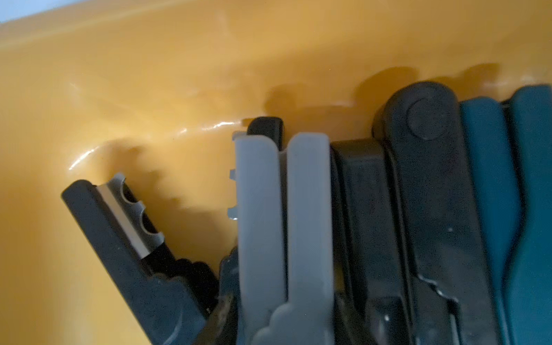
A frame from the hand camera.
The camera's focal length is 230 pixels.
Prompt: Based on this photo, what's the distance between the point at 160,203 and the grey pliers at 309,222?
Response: 9.5 cm.

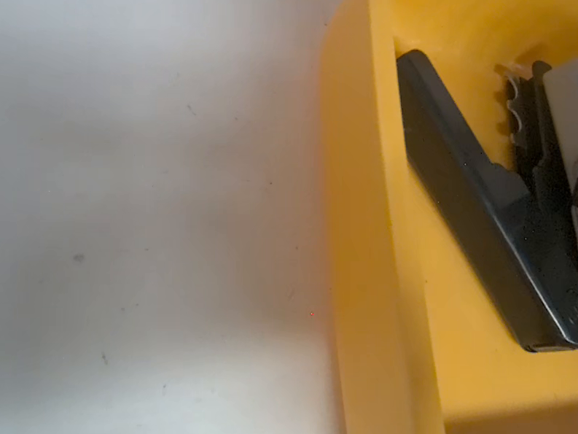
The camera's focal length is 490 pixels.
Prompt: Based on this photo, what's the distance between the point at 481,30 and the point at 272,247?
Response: 15.4 cm.

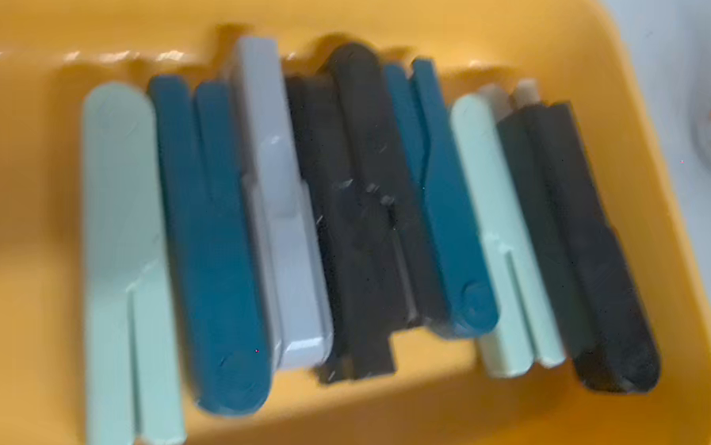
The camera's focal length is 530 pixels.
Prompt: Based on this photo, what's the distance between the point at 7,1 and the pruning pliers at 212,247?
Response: 12.6 cm.

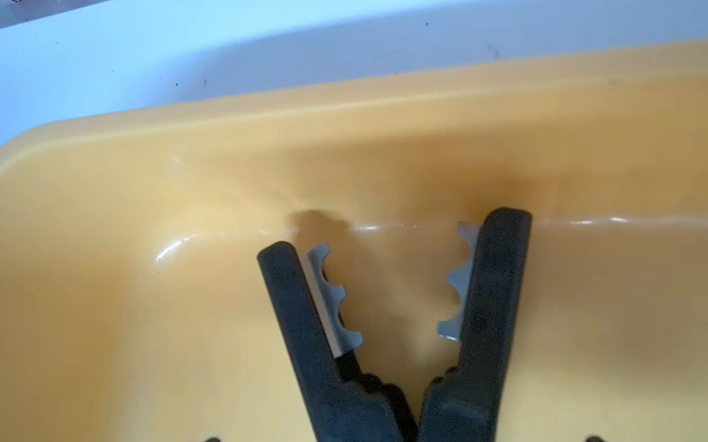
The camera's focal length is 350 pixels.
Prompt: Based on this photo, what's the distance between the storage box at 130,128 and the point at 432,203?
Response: 10.0 cm.

